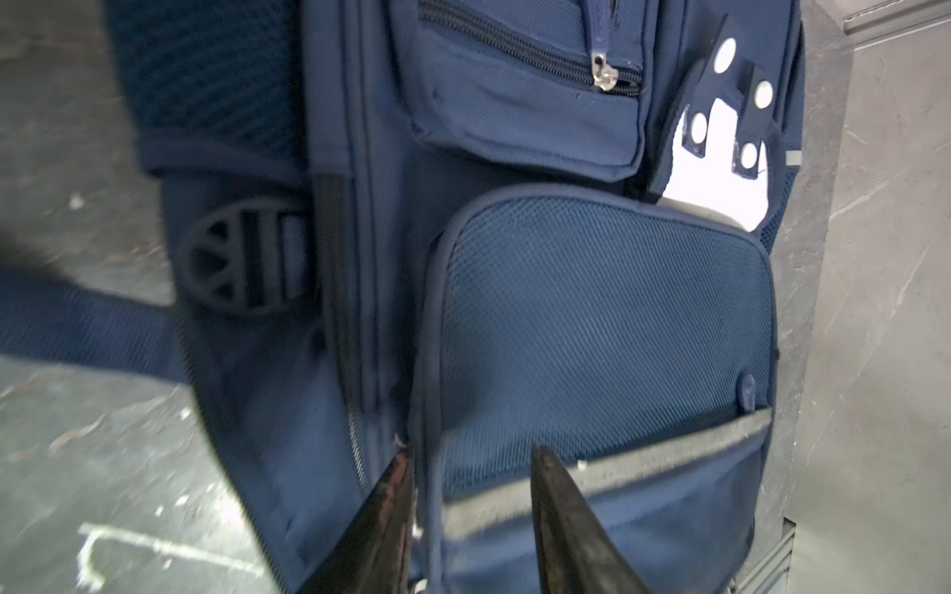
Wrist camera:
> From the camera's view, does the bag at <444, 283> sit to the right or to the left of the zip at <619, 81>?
Left
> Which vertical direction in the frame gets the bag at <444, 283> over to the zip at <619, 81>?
Up
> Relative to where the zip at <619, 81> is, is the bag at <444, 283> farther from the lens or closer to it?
Closer
